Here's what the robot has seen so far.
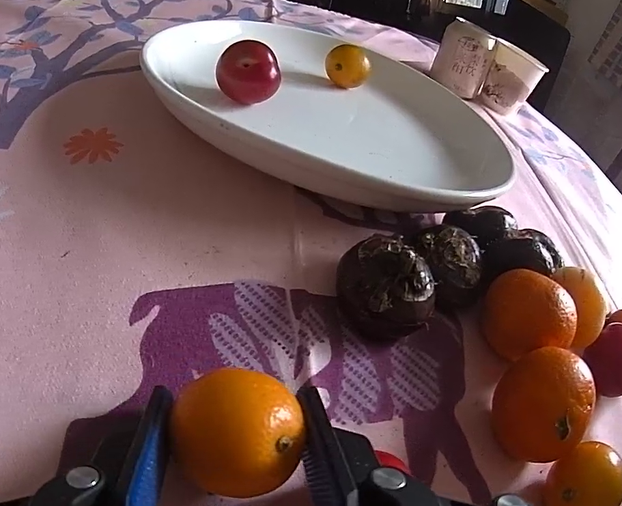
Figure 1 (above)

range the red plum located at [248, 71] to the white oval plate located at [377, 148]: 9.4 centimeters.
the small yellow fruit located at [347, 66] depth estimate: 31.3 centimeters.
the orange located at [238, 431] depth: 9.0 centimeters.
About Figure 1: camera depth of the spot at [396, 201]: 18.7 centimeters.
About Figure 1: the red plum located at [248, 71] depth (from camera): 23.1 centimeters.
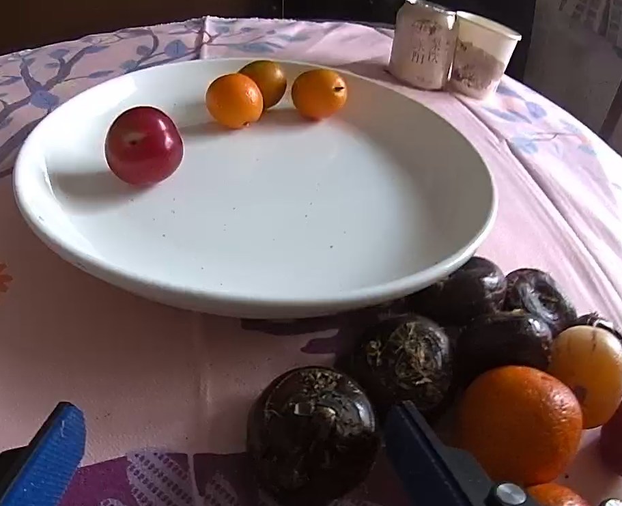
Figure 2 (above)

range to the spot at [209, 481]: 11.5 centimeters.
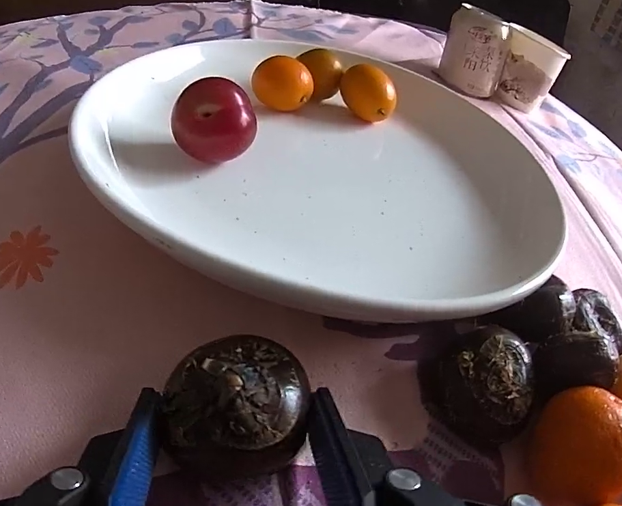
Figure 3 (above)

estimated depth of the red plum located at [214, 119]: 17.6 centimeters.
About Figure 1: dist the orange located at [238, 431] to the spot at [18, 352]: 8.3 centimeters.
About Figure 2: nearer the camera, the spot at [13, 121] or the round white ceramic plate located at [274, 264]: The round white ceramic plate located at [274, 264].
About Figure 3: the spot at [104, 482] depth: 6.7 centimeters.
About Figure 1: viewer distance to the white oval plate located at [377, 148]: 26.6 centimeters.
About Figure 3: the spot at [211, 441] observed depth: 9.4 centimeters.
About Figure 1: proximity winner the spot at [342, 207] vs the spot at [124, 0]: The spot at [342, 207].
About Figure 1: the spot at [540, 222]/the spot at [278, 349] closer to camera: The spot at [278, 349].
